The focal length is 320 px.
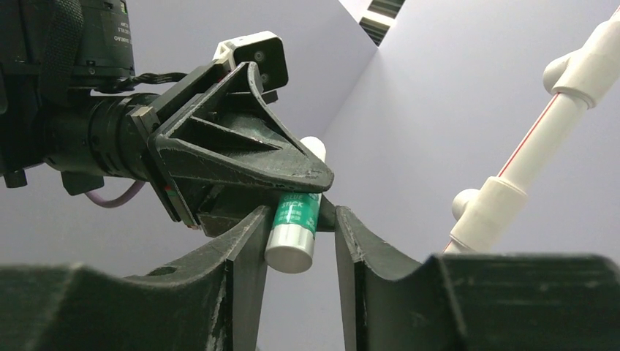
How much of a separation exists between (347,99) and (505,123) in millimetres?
431

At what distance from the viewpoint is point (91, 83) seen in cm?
20.2

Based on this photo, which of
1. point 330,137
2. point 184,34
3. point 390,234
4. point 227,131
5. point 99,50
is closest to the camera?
point 227,131

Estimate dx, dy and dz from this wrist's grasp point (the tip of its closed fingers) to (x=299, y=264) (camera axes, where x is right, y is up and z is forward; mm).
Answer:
(-1, -17, -23)

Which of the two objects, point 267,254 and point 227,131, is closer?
point 267,254

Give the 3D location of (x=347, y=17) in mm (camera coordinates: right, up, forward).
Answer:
(82, 401, 811)

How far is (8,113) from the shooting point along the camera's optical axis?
192 mm

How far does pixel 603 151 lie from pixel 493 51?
304 millimetres

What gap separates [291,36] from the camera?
73.4cm

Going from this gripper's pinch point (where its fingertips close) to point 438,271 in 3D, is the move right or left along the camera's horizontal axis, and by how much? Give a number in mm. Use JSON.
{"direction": "right", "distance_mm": 19}

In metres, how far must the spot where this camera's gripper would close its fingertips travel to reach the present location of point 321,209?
0.014

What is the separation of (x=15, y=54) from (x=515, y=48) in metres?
0.815

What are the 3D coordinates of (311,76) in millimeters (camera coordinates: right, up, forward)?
(-12, 254, 824)

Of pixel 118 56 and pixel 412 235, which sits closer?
pixel 118 56

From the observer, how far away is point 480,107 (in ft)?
2.294

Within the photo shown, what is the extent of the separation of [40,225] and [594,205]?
3.285ft

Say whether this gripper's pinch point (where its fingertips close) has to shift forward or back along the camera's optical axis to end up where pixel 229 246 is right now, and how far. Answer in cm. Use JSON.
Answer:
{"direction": "back", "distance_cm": 5.4}

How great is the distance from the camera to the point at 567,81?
0.835 ft

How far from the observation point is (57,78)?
19.2cm

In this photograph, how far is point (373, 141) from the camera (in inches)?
33.23

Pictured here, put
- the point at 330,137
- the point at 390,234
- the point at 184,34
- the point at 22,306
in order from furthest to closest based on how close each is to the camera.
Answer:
the point at 330,137
the point at 390,234
the point at 184,34
the point at 22,306

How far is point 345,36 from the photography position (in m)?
0.835

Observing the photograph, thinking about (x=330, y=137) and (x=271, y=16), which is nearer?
(x=271, y=16)

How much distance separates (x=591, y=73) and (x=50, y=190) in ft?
2.567

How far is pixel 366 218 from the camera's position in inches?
31.43

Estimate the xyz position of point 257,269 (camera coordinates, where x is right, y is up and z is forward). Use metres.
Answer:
(-0.021, -0.035, 0.117)
